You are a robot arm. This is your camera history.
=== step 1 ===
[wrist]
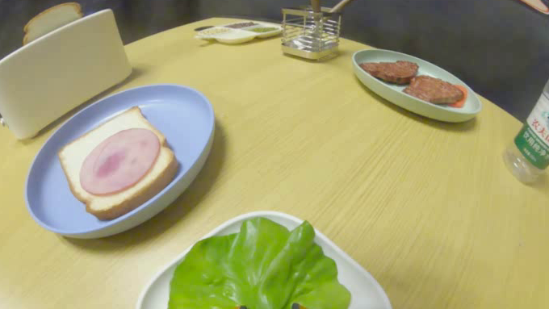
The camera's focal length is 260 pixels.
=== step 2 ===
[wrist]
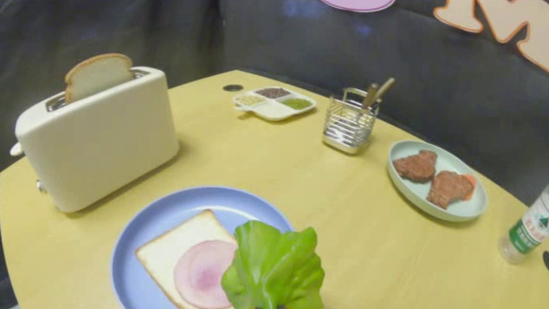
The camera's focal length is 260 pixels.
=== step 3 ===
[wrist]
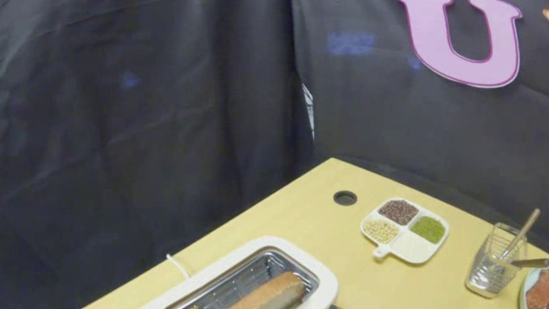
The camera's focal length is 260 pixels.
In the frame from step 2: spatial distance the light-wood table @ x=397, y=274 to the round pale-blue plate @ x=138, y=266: 31 centimeters
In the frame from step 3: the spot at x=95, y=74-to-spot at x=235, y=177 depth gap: 31 centimeters
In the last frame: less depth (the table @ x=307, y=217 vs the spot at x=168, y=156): the table @ x=307, y=217
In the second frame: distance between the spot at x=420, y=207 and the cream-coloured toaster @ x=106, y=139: 46 centimeters
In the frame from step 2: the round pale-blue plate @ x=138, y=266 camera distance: 24 centimeters
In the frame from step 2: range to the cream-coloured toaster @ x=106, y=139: 30 centimeters
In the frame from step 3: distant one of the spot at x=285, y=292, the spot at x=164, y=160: the spot at x=164, y=160
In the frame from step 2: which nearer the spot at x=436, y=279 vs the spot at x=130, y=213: the spot at x=436, y=279
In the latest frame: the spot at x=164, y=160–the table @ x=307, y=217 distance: 42 centimeters
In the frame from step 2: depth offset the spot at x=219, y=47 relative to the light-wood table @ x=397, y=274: 69 centimeters
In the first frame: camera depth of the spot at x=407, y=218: 20 centimeters
